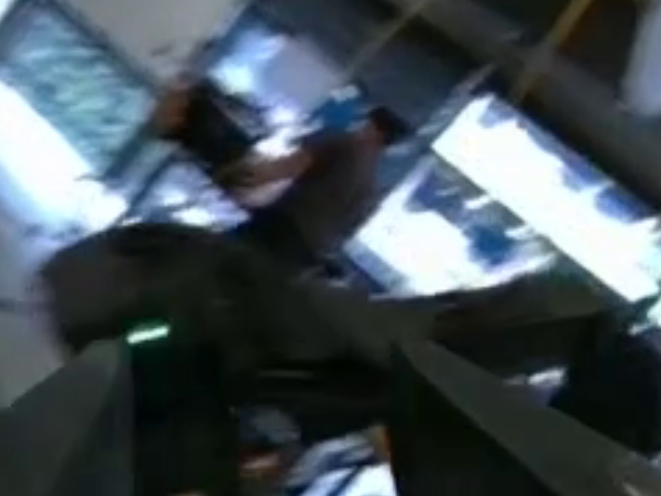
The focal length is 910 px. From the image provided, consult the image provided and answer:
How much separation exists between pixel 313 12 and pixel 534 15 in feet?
3.135

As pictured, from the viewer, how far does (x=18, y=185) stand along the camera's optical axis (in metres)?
4.054

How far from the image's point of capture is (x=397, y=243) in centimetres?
400.6

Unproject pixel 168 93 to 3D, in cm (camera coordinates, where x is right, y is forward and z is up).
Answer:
(-74.3, 406.1, 70.7)

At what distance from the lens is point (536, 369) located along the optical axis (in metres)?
0.503

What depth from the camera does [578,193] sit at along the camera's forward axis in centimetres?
400.2

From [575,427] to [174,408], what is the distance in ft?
1.065

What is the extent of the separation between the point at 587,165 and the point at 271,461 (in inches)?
148.25

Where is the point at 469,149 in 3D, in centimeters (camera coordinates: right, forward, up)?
(58.3, 405.8, 43.0)

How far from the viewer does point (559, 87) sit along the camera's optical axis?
4.059 meters

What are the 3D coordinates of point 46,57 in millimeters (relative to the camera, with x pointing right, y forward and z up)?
(-1346, 4112, 907)

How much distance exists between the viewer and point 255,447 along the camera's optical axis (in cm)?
42.0

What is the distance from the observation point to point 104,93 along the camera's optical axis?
4099mm

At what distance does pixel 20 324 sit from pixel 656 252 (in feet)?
8.416

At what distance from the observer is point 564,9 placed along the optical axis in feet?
13.450

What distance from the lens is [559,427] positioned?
0.085 m

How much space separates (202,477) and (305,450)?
5.6cm

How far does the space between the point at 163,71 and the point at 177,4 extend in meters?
0.336
